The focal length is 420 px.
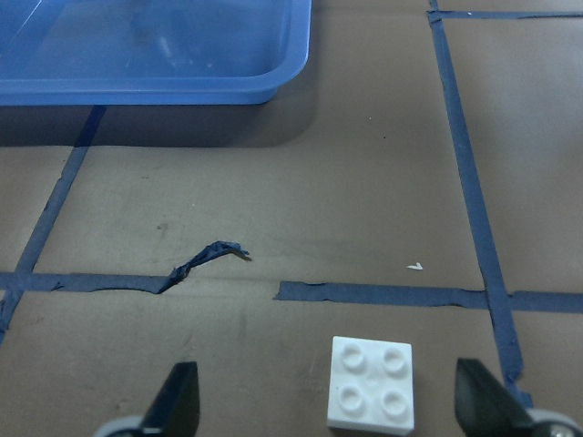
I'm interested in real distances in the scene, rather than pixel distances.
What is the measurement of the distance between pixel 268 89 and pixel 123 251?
123 mm

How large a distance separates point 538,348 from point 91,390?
20.1cm

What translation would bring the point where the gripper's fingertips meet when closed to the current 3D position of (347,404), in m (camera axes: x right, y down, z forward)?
(0.009, 0.014, 0.002)

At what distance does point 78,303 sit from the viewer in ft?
0.695

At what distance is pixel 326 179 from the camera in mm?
249

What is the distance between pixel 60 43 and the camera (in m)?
0.340

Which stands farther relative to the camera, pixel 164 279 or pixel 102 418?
pixel 164 279

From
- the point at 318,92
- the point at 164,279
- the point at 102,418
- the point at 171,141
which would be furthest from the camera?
the point at 318,92

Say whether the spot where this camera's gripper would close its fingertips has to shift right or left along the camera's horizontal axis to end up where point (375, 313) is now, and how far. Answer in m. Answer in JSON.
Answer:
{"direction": "right", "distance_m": 0.027}

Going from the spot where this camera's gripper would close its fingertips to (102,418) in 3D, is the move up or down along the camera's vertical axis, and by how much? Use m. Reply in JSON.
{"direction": "down", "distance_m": 0.028}

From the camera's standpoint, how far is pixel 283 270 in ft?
0.712

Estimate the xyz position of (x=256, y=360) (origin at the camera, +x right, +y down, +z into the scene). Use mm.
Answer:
(-17, 64, 192)

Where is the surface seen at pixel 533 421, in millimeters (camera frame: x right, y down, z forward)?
(64, 54, 112)

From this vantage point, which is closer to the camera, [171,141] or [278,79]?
[278,79]

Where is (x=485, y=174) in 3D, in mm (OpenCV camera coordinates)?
(112, -26, 246)

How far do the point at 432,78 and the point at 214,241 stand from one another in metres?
0.190

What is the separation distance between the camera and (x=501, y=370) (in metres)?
0.184

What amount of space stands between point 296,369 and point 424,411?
0.185 ft

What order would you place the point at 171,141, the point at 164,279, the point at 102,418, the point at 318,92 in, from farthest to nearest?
the point at 318,92
the point at 171,141
the point at 164,279
the point at 102,418

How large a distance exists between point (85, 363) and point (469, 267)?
0.190m

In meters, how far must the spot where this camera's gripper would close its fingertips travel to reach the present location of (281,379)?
0.035

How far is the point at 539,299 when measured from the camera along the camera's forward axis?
7.95 inches

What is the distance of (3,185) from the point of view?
25.8cm

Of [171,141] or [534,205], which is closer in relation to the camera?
[534,205]

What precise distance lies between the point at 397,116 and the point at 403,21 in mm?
112

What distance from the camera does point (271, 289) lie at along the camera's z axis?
0.694 ft

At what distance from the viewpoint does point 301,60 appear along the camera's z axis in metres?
0.259
